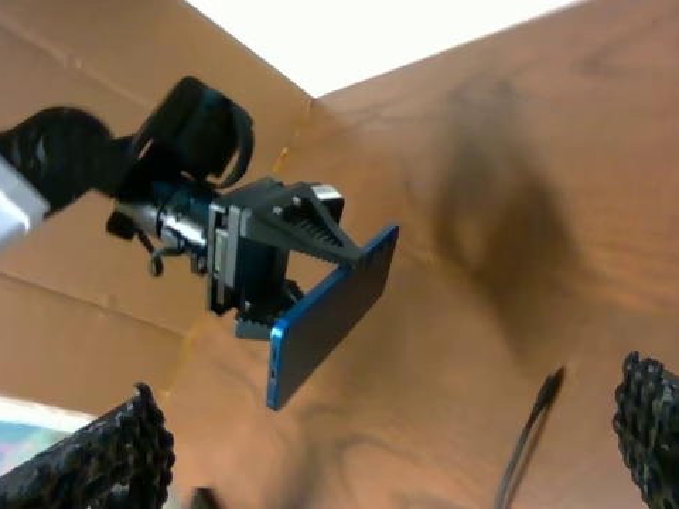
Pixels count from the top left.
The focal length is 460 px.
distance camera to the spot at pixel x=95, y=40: 860 mm
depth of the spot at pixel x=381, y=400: 475 mm
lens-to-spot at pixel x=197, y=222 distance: 344 mm
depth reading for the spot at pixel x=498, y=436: 354 mm
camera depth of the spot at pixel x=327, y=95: 1002 mm
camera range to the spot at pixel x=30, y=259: 864 mm
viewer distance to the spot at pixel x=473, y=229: 476 mm
